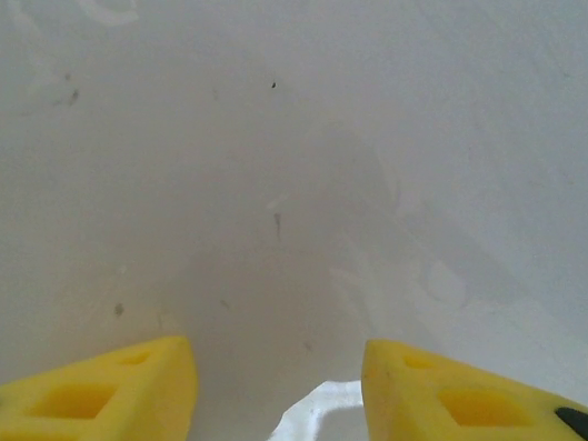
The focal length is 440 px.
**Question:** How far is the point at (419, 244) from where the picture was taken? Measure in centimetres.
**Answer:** 11.1 centimeters

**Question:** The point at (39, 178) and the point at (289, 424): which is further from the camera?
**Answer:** the point at (289, 424)

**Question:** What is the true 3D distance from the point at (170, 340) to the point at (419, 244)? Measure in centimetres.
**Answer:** 6.4 centimeters

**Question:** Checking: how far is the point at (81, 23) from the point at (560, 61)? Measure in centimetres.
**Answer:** 12.3 centimeters

